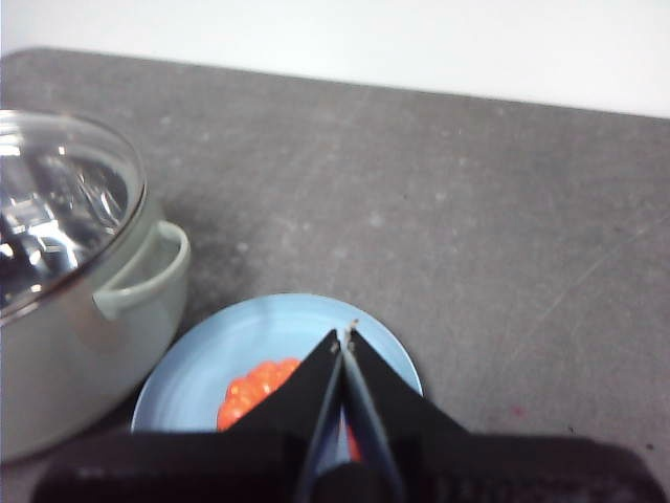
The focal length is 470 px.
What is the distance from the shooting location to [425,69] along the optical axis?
0.72m

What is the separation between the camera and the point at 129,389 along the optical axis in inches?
13.00

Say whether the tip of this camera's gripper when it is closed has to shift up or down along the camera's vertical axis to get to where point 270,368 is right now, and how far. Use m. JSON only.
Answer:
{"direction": "down", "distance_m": 0.052}

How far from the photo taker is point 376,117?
678 mm

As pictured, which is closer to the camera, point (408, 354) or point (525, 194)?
point (408, 354)

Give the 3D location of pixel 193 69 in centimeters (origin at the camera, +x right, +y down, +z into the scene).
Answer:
(-25.5, -30.7, 80.6)

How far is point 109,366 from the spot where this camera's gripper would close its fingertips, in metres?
0.23

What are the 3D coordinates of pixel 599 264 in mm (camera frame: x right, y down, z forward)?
(248, 14, 459)

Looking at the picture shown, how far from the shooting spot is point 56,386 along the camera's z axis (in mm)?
278

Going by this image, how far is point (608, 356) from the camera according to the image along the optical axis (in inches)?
15.12

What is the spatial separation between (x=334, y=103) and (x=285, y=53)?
14.0cm

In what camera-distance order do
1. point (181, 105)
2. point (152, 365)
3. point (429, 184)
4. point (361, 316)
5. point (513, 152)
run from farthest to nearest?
point (181, 105)
point (513, 152)
point (429, 184)
point (361, 316)
point (152, 365)

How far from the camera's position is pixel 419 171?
577 millimetres

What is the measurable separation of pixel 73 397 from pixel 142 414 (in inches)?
1.95

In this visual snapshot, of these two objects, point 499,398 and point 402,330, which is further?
point 402,330

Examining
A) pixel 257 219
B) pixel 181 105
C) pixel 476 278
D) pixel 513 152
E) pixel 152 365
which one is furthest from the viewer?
pixel 181 105

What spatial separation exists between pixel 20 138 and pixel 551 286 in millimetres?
469

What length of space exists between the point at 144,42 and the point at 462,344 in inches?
29.99

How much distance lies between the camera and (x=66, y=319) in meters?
0.27

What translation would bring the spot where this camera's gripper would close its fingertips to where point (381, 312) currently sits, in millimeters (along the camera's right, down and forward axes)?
(34, 30, 285)

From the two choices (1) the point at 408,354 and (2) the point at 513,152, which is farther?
(2) the point at 513,152

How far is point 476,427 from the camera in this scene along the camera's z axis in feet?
1.12

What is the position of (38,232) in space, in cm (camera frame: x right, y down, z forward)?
(-26.6, -1.6, 41.3)

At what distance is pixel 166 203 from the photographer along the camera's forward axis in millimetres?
531

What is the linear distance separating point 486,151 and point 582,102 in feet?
0.68

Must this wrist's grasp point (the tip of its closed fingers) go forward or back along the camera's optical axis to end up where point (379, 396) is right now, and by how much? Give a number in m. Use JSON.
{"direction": "back", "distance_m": 0.043}

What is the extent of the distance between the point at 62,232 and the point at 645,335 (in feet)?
1.67
